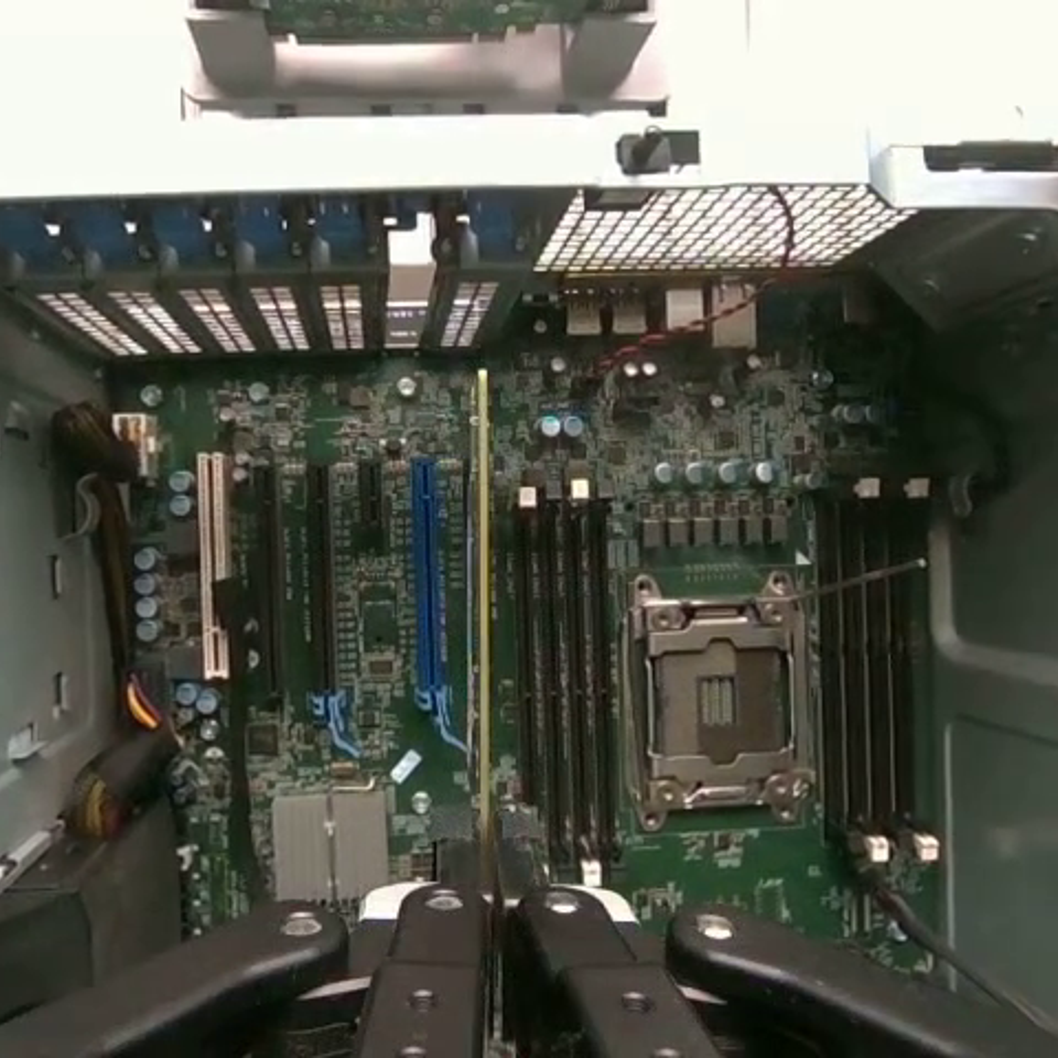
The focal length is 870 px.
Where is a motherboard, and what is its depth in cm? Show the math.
Pixel: (552, 578)
Endpoints: (143, 670), (922, 625)
Span in pixels = √((922 − 143)² + (670 − 625)²) = 780 px
Real span ≈ 31.3 cm
Depth = focal length × real span ÷ span in pixels = 870 × 31.3 ÷ 780 = 34.9 cm
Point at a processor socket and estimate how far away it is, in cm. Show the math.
Pixel: (719, 671)
Endpoints: (712, 599), (721, 806)
Span in pixels = √((721 − 712)² + (806 − 599)²) = 207 px
Real span ≈ 8.3 cm
Depth = focal length × real span ÷ span in pixels = 870 × 8.3 ÷ 207 = 34.9 cm
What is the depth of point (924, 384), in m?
0.352
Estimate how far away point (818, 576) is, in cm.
35.3
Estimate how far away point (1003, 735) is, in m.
0.318
